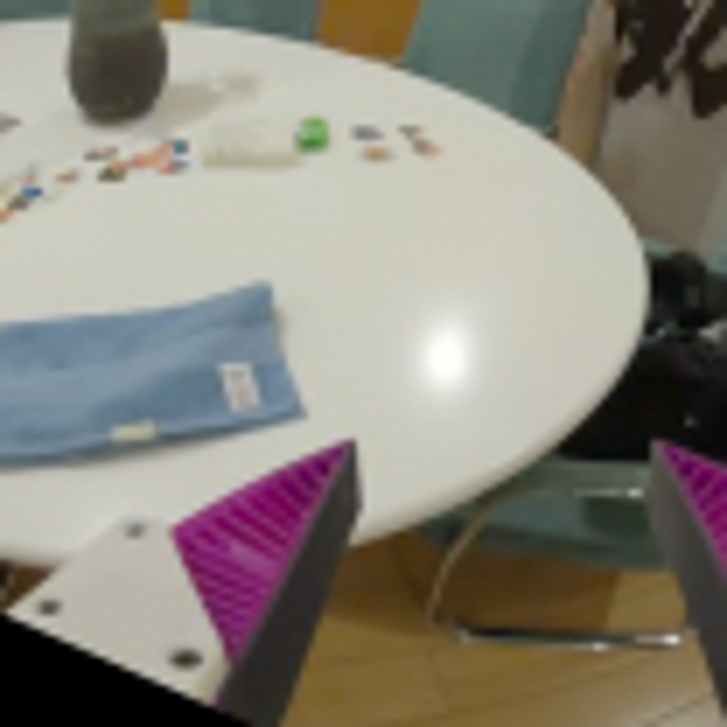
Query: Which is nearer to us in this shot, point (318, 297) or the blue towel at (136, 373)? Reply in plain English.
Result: The closer one is the blue towel at (136, 373).
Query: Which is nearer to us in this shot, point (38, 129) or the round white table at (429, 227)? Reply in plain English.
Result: The closer one is the round white table at (429, 227).
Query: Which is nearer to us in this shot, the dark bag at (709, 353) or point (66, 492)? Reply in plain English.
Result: The closer one is point (66, 492).
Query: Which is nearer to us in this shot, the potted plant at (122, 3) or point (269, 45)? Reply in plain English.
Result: The closer one is the potted plant at (122, 3).
